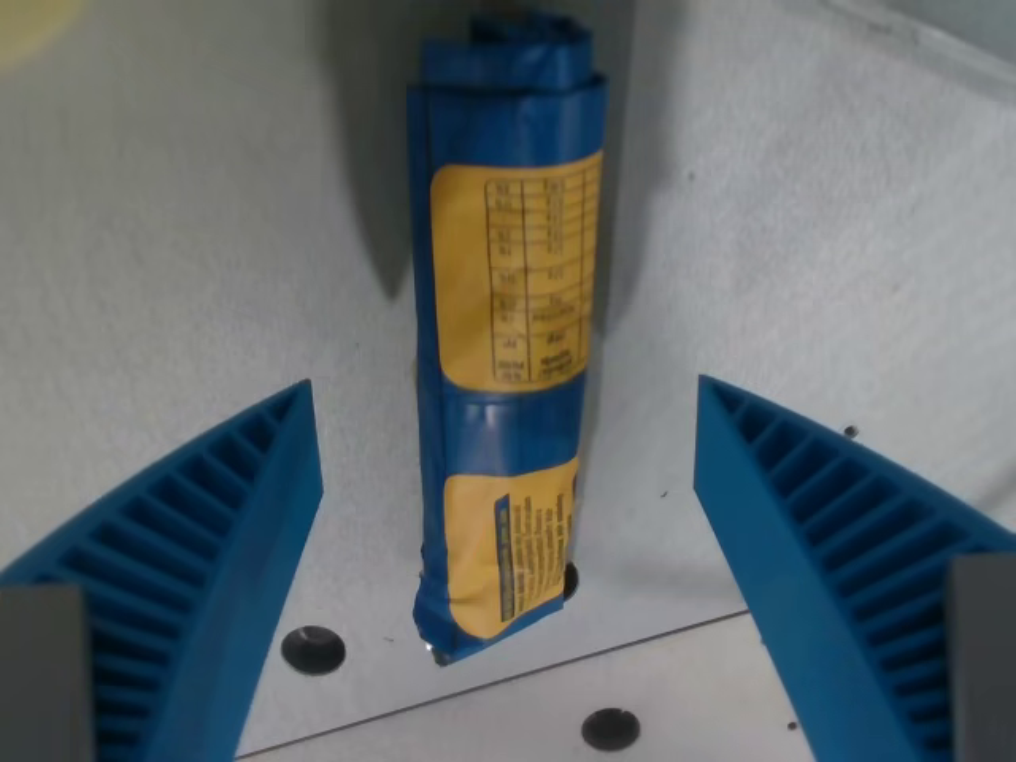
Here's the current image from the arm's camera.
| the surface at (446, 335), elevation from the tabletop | 2.3cm. |
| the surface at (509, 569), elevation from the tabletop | 2.6cm. |
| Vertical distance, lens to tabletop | 21.2cm. |
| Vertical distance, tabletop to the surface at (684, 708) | 0.0cm. |
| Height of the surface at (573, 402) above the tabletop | 2.1cm. |
